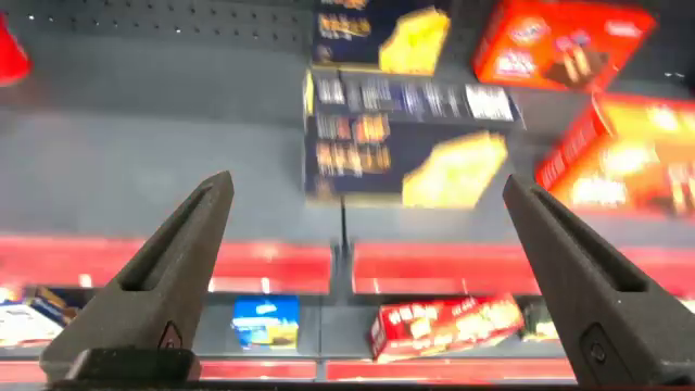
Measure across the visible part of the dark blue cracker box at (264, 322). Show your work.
Physical size ≈ 9.9 cm
Edges: (231, 322), (298, 322)
Size in the image = 298 − 231 = 67 px
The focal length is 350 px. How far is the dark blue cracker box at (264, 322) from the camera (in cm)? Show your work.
Depth = focal length × physical size / size in the image = 350 × 9.9 / 67 = 51.7 cm
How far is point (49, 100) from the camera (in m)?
0.360
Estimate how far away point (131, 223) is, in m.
0.288
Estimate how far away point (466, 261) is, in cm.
30.2
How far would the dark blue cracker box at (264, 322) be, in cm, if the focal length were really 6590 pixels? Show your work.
Depth = focal length × physical size / size in the image = 6590 × 9.9 / 67 = 973.7 cm
